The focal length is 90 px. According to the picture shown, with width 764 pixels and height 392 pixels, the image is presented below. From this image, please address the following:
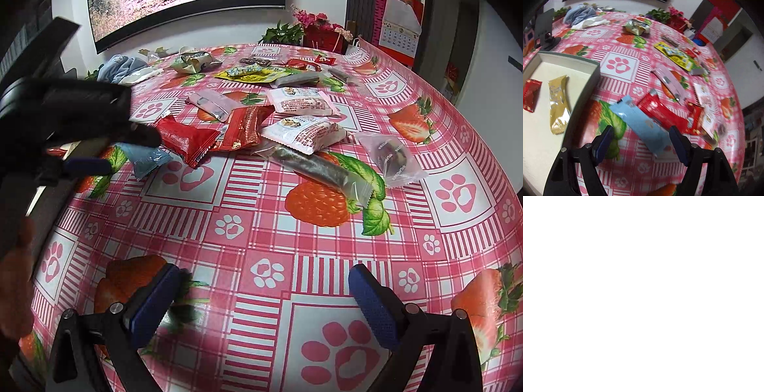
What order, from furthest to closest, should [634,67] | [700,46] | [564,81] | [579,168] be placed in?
[700,46]
[634,67]
[564,81]
[579,168]

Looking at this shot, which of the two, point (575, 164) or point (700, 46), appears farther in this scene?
point (700, 46)

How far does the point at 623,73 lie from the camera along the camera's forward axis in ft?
0.508

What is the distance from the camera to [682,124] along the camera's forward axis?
13.5 cm

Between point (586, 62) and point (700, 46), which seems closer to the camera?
point (586, 62)

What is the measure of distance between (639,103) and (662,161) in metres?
0.093

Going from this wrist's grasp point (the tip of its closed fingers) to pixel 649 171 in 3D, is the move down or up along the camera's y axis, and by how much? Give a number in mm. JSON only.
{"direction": "down", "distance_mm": 62}

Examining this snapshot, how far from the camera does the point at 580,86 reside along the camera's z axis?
12.0 centimetres

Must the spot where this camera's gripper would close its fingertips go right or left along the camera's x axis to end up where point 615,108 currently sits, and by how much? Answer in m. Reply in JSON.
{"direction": "left", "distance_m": 0.034}

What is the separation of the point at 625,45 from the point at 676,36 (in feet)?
1.028

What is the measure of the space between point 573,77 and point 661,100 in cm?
15.6

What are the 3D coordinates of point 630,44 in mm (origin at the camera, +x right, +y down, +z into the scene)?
(-26, -144, 195)

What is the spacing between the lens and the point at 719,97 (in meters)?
0.240

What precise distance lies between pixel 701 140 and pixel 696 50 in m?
0.368

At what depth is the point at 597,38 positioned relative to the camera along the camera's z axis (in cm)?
17.6

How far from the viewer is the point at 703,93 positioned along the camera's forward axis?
183 mm

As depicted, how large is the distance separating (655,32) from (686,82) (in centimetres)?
24.4

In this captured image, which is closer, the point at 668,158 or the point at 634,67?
the point at 668,158

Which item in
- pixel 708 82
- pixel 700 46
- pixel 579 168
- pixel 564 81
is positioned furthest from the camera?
pixel 700 46

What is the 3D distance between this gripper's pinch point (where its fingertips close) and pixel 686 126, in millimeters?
75

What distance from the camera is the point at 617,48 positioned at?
17.7cm

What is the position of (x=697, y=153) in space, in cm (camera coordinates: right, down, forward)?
(4.7, 4.2, 5.9)

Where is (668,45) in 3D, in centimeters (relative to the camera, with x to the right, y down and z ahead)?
(8.5, -18.1, 24.4)

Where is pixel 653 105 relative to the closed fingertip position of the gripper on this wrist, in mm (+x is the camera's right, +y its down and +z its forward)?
(17, -31, 0)

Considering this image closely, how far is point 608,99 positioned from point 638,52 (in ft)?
0.429

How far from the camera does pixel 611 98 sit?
0.431ft

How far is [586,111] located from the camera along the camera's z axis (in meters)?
0.112
